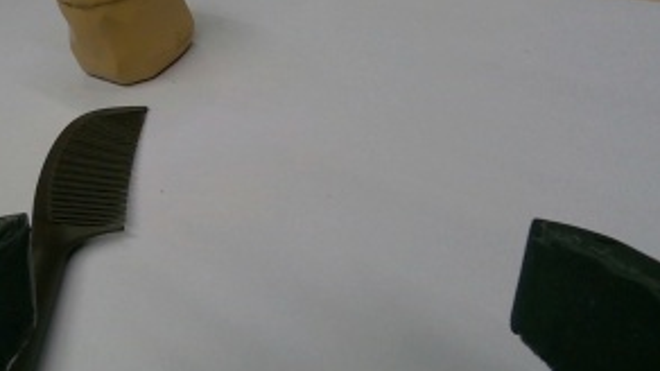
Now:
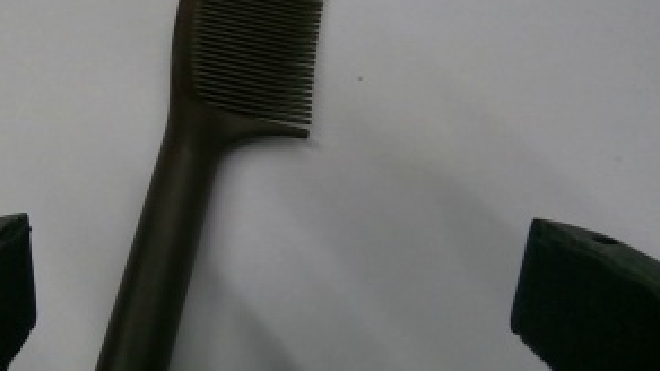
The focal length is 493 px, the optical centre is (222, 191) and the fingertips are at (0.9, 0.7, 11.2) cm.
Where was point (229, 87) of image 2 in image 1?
[71, 212]
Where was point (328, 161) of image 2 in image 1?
[142, 242]
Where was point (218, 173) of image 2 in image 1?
[68, 266]
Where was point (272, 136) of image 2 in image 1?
[102, 235]
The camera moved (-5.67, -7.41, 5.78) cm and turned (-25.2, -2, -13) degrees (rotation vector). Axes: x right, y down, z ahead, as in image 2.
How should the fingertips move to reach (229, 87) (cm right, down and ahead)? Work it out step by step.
In image 1: (71, 212)
Lens distortion: small
With the camera's turn undone = (71, 212) rotated by (25.2, 2, 13) degrees = (101, -50)
Shift in y = -50 - 87 = -137 px
Pixels from centre = -50 - 191 = -241 px
Depth = (focal length * move down - pixels from centre * move ahead) / shift = (493 * (-7.41) - (-241) * 5.78) / (-137) = (-3653.13 - (-1392.98)) / (-137) = -2260.15 / (-137) = 16.5 cm
Right of the camera = (x - centre x) * depth / focal length = (229 - 222) * 16.5 / 493 = 0.2 cm
Down from the camera = (y - centre y) * depth / focal length = (87 - 191) * 16.5 / 493 = -3.5 cm
Offset = (right, down, depth) - fingertips = (0.2, -3.5, 16.5) - (0.9, 0.7, 11.2) = (-0.7, -4.2, 5.3) cm
Between the fingers? no
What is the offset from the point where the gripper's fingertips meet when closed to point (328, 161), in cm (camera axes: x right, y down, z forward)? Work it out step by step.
In image 1: (142, 242)
Lens distortion: small
With the camera's turn undone = (142, 242) rotated by (25.2, 2, 13) degrees = (171, 2)
Shift in y = 2 - 161 = -159 px
Pixels from centre = 2 - 191 = -189 px
Depth = (focal length * move down - pixels from centre * move ahead) / shift = (493 * (-7.41) - (-189) * 5.78) / (-159) = (-3653.13 - (-1092.42)) / (-159) = -2560.71 / (-159) = 16.1 cm
Right of the camera = (x - centre x) * depth / focal length = (328 - 222) * 16.1 / 493 = 3.5 cm
Down from the camera = (y - centre y) * depth / focal length = (161 - 191) * 16.1 / 493 = -1.0 cm
Offset = (right, down, depth) - fingertips = (3.5, -1.0, 16.1) - (0.9, 0.7, 11.2) = (2.6, -1.7, 4.9) cm
Between the fingers? no
